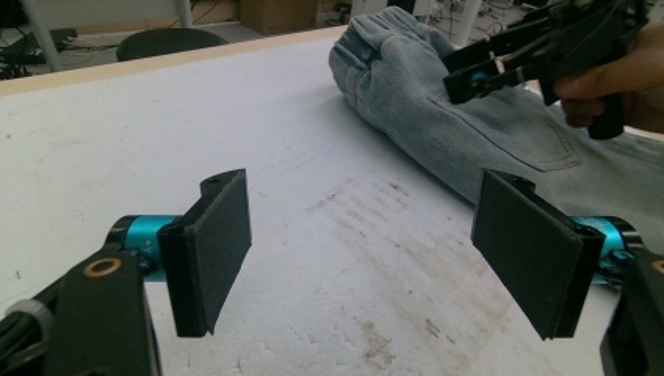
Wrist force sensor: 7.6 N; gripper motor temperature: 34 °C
Q: Give the depth of the spot at pixel <99, 174> relative to the camera.
A: 8.5 in
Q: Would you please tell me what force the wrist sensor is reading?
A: 7.6 N
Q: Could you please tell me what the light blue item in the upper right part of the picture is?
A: It is a denim garment with a stitched pocket.
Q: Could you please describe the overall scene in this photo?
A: Two black gripper fingers with teal parts reach in over a white, somewhat stained tabletop. A light blue denim garment lies on the table towards the upper right, and a hand is holding a black mechanical device above it. Cables and a cardboard-coloured box can be seen in the background.
Q: How far is the point at <439, 118> from me, looking through this camera?
A: 9.5 in
Q: Quick one: depth of the spot at pixel <220, 80>?
A: 13.3 in
